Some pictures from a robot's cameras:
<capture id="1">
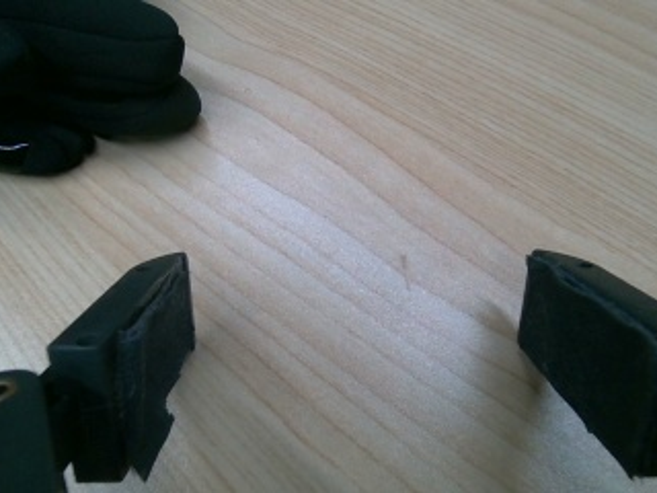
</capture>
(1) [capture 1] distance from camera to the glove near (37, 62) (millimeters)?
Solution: about 114 mm
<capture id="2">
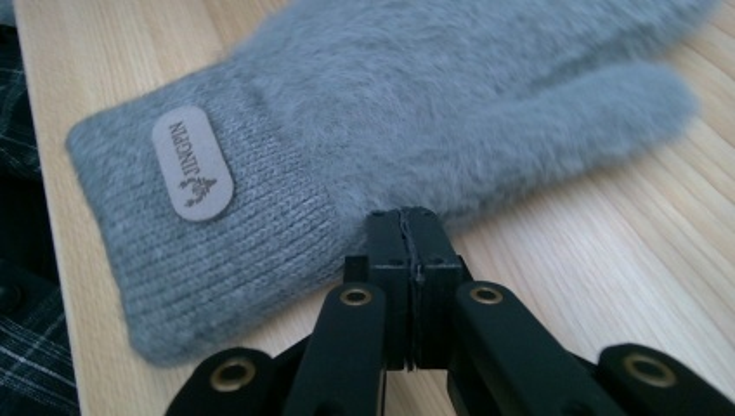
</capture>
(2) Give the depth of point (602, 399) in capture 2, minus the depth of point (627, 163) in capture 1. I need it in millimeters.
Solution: -84 mm
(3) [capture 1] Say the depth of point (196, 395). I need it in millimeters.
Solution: about 96 mm
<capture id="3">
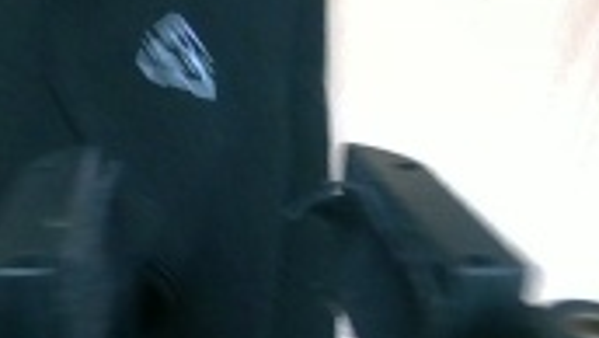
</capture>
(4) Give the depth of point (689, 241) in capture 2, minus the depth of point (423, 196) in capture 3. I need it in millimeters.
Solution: 22 mm
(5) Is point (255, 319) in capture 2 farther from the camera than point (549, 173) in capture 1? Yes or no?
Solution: no
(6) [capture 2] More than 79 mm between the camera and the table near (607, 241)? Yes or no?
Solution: yes
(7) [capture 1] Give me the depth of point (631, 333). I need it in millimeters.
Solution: about 64 mm
